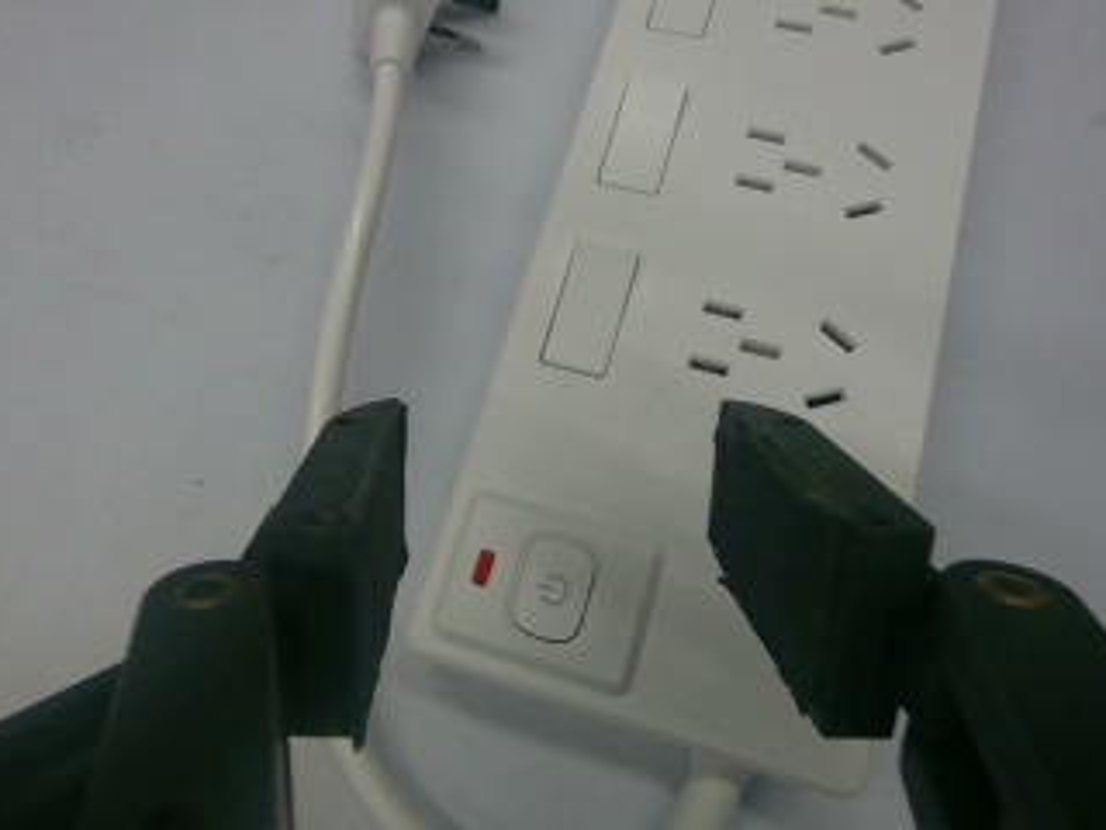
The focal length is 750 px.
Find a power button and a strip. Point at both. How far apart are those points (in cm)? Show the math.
Power button: at (554, 586), depth ≈ 13.9 cm
Strip: at (727, 347), depth ≈ 15.1 cm
Offset across the image ≈ 5.8 cm
Depth offset = 15.1 − 13.9 = 1.2 cm
Distance = √(offset across the image² + depth offset²) = √(5.8² + 1.2²) = 5.9 cm
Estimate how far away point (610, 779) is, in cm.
15.3
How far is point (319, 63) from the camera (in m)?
0.216
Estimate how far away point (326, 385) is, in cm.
16.0
